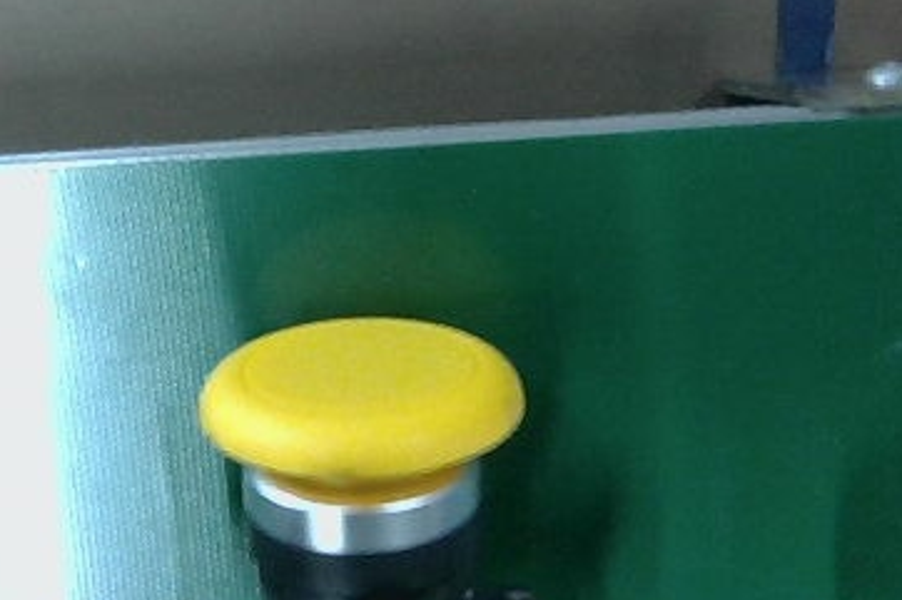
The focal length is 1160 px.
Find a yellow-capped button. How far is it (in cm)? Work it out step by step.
Location: (365, 404)
Endpoints: (200, 408), (522, 408)
Size in the image = 522 − 200 = 322 px
Real size ≈ 4.1 cm
Depth = focal length × real size ÷ size in the image = 1160 × 4.1 ÷ 322 = 14.8 cm
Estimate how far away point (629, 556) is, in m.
0.165
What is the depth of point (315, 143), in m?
0.161
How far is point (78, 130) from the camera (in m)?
0.234
